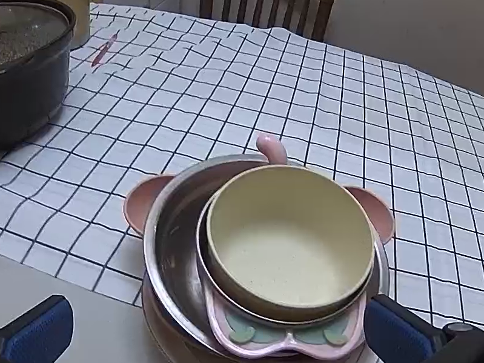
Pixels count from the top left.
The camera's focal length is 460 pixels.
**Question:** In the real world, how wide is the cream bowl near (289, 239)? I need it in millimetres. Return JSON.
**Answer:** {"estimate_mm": 111}

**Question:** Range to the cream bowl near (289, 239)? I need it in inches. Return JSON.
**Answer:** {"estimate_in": 13.1}

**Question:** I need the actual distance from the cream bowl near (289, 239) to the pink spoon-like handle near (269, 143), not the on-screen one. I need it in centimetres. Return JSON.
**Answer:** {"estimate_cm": 7.7}

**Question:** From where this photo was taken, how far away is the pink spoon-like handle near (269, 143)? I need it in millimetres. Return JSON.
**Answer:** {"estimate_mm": 353}

